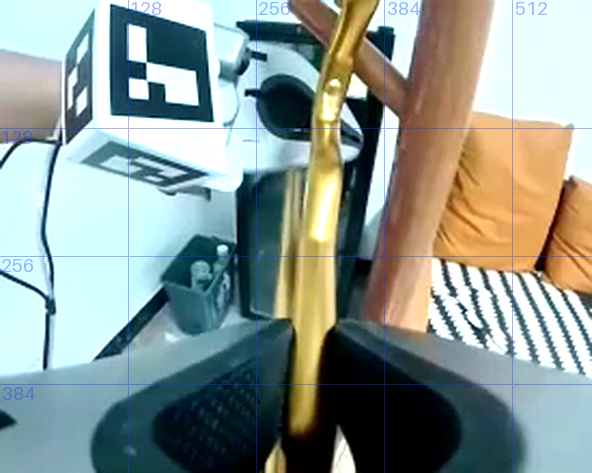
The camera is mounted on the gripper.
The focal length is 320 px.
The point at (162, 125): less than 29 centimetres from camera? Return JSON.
{"result": true}

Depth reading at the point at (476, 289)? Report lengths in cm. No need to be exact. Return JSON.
{"result_cm": 95}

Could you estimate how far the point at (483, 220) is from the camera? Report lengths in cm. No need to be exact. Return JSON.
{"result_cm": 96}

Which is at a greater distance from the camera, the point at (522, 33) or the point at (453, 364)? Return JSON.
{"result": "point at (522, 33)"}

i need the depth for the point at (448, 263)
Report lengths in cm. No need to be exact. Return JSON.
{"result_cm": 105}

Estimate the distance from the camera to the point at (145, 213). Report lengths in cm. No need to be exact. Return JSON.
{"result_cm": 103}

